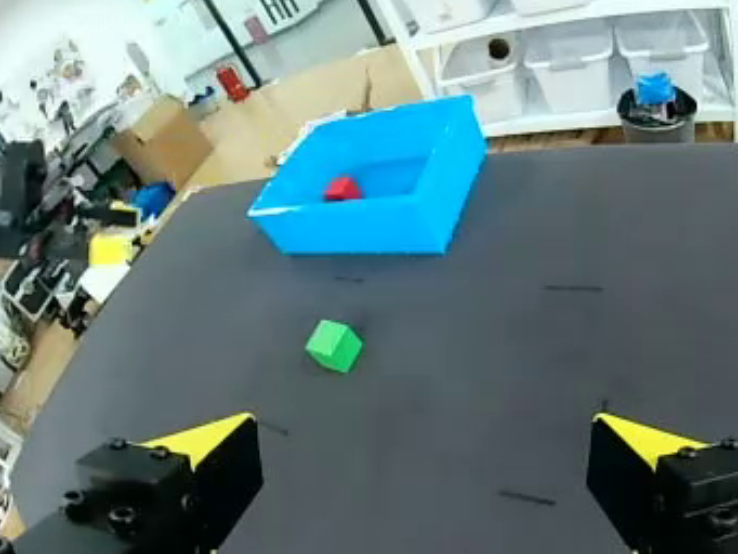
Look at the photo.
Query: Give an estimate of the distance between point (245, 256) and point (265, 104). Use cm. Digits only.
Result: 335.8
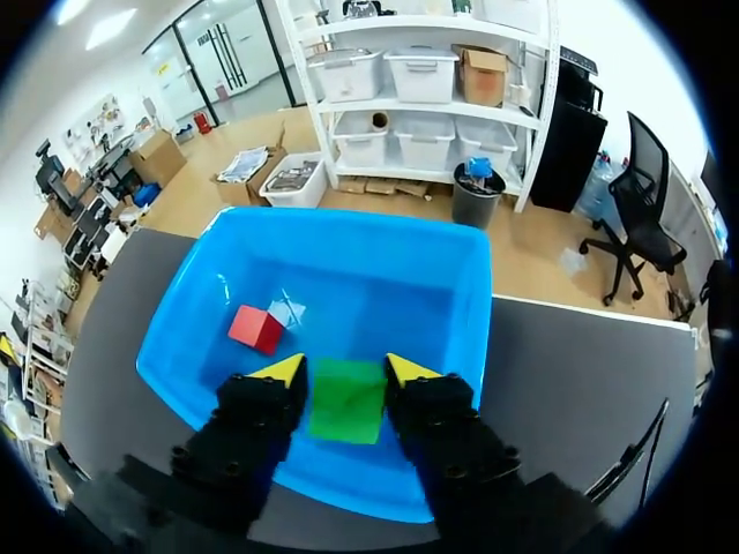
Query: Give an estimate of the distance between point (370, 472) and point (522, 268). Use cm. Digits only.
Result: 114.4
